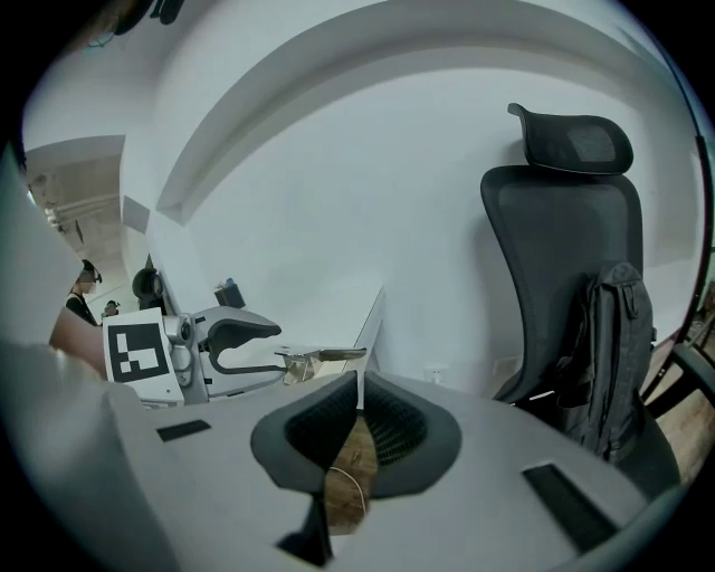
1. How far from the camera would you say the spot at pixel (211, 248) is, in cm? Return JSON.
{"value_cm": 72.4}
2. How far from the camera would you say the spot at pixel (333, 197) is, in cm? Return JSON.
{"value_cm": 46.0}
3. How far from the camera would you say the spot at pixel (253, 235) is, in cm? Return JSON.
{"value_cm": 60.1}
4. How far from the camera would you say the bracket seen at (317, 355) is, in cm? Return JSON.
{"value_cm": 24.2}
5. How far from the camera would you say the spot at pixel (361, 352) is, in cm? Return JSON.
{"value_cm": 26.2}
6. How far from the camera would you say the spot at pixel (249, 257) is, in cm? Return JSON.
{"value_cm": 64.8}
